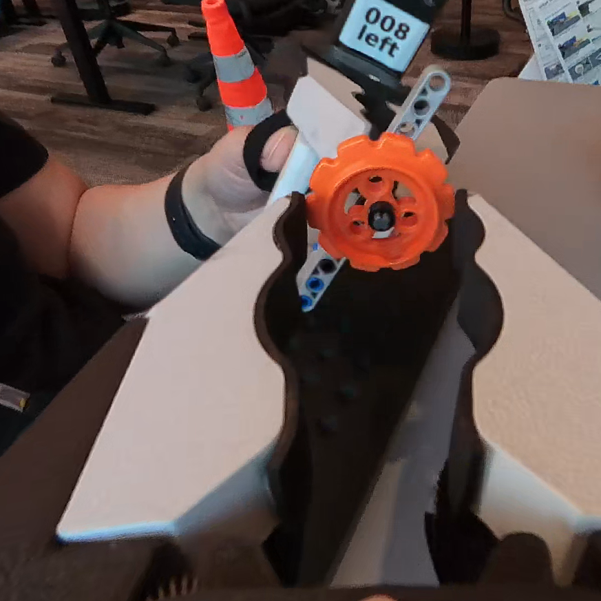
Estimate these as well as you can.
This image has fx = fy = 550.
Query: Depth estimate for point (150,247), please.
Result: 40 cm.
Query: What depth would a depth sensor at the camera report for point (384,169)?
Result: 13 cm.
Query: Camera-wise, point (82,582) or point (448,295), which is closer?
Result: Point (82,582).
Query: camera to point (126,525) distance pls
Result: 7 cm.
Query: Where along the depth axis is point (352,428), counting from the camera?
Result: 29 cm.
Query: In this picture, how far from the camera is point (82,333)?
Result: 36 cm.
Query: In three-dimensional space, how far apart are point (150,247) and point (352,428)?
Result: 19 cm.
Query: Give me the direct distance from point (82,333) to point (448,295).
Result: 23 cm.
